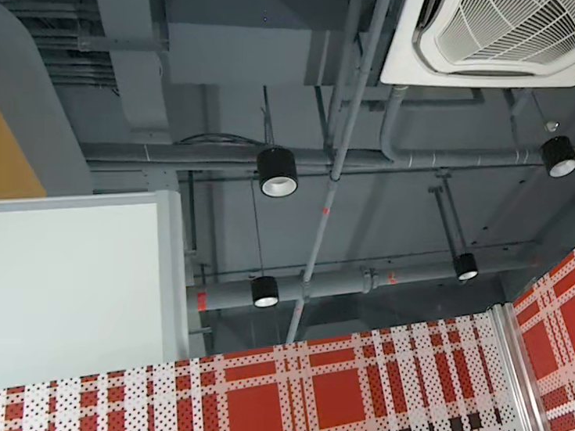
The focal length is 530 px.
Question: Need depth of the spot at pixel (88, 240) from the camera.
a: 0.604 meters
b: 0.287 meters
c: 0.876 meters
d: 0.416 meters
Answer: c: 0.876 meters

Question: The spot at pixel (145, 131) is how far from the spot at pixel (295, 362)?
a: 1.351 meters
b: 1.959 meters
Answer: b: 1.959 meters

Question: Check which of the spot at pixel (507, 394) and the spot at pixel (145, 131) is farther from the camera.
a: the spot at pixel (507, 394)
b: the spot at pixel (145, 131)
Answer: b: the spot at pixel (145, 131)

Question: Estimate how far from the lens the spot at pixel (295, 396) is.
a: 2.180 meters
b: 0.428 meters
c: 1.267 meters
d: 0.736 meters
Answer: d: 0.736 meters

